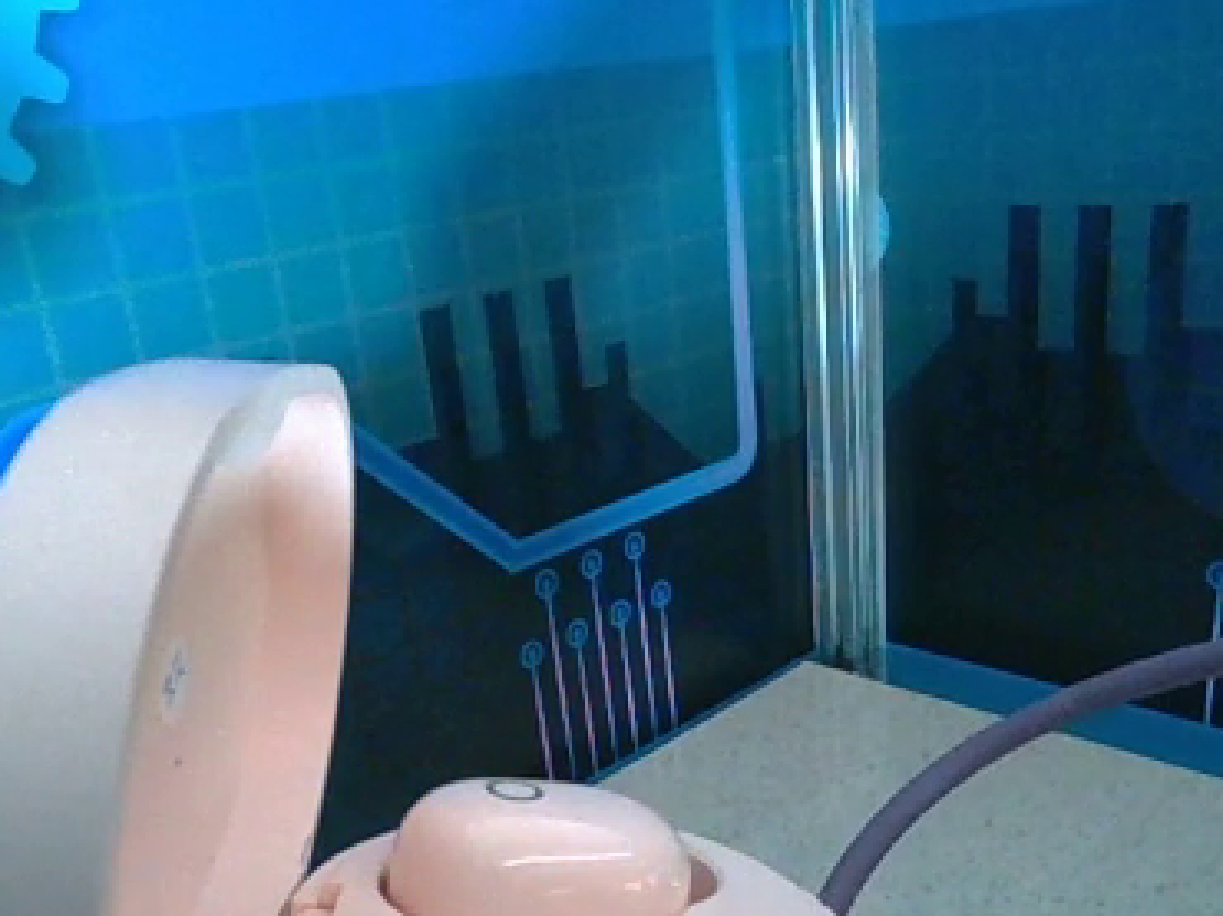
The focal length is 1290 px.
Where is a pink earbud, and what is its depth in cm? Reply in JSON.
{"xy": [513, 868], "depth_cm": 8.5}
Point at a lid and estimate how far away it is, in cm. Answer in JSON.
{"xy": [123, 729], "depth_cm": 5.3}
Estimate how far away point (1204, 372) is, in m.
0.71
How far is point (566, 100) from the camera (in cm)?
69.2
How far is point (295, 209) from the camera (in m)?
0.60
